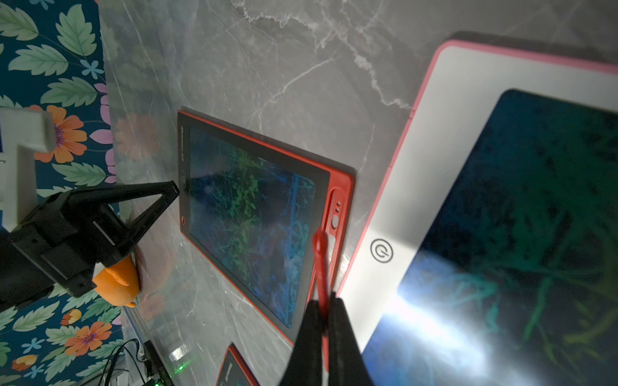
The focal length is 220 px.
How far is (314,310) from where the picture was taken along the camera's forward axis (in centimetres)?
8.5

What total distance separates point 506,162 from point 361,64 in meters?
0.08

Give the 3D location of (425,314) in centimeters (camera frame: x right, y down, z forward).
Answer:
(5.8, 5.9, 11.1)

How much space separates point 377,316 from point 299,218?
0.07m

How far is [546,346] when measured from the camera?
0.09 meters

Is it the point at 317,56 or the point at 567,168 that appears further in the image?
the point at 317,56

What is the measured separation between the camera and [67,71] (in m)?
0.40

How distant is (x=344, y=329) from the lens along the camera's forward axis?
7.2 centimetres

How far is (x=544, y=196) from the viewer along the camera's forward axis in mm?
80

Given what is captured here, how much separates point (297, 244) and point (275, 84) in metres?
0.11

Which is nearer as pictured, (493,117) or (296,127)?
(493,117)

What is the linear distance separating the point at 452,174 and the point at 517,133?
2.5 centimetres

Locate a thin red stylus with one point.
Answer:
(320, 260)

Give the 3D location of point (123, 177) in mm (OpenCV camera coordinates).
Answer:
(-337, -22, 386)

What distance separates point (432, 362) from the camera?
11.2 centimetres

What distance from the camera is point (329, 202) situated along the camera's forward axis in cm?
13.6

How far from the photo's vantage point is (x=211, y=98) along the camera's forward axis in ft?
0.64

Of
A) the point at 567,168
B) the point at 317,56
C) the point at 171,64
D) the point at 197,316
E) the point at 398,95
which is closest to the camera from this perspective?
the point at 567,168
